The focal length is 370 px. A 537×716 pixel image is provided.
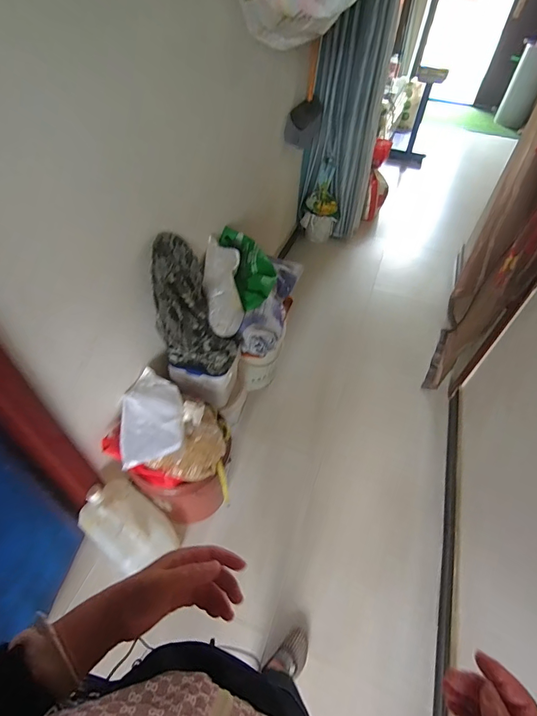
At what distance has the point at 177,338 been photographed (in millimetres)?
1054

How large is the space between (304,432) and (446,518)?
1.937 ft

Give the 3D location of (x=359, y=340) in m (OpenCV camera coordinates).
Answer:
(0.497, -0.093, 2.001)

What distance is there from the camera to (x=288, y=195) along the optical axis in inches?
80.32

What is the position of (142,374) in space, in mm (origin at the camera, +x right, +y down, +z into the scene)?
(-382, 50, 1109)

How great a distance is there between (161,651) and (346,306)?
1936 mm

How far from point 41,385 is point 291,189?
1.702 meters

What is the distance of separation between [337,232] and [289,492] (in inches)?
69.07

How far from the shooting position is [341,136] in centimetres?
204.9

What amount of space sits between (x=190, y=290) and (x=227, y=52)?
722mm

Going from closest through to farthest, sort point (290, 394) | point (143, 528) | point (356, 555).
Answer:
point (143, 528), point (356, 555), point (290, 394)

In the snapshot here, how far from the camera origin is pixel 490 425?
1200 millimetres

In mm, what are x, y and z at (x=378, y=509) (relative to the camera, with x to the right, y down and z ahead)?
(399, 547, 1324)

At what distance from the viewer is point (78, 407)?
3.085 ft

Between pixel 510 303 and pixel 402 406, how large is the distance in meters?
0.586

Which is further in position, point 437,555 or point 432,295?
point 432,295

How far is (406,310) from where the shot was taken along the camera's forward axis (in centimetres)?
208.4

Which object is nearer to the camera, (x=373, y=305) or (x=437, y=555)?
(x=437, y=555)

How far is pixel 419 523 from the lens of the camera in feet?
4.230

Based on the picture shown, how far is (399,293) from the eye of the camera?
7.139ft

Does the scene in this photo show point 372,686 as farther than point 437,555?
No

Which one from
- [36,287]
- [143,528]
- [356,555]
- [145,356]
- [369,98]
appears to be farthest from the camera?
[369,98]

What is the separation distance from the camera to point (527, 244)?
130.5 centimetres
